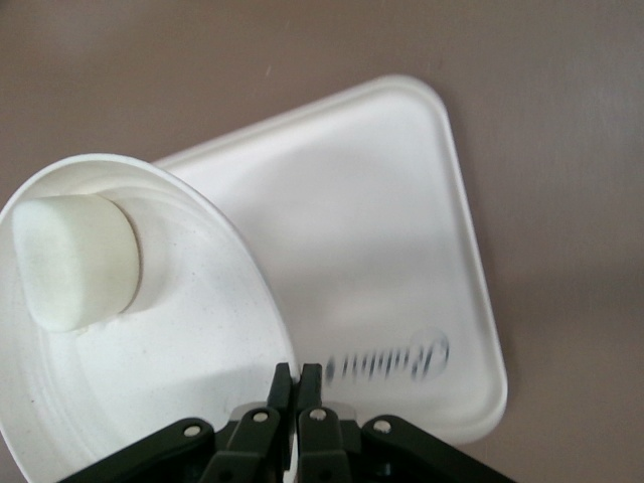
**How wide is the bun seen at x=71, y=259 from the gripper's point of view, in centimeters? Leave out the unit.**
5.2

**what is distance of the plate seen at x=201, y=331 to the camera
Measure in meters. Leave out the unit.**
0.169

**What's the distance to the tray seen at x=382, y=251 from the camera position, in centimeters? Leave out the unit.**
24.7

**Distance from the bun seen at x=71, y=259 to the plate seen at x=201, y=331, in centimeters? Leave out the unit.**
6.2

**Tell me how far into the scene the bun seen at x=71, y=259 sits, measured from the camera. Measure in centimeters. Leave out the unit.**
16.1

